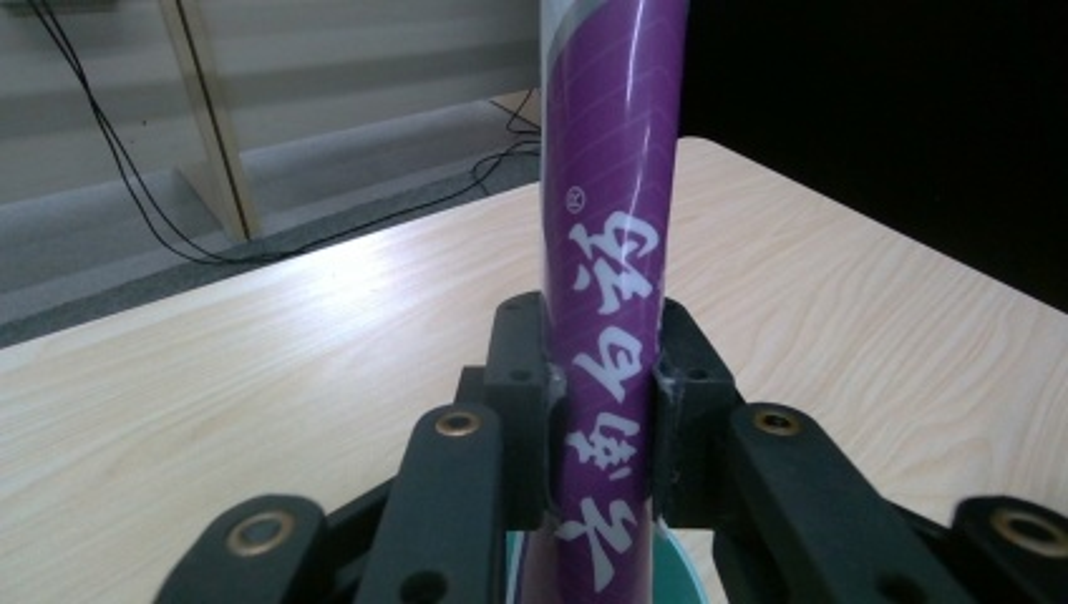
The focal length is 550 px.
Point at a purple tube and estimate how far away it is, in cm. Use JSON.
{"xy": [610, 39], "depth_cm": 7.4}
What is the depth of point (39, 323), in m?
1.100
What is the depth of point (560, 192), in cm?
8.1
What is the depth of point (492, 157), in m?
1.887
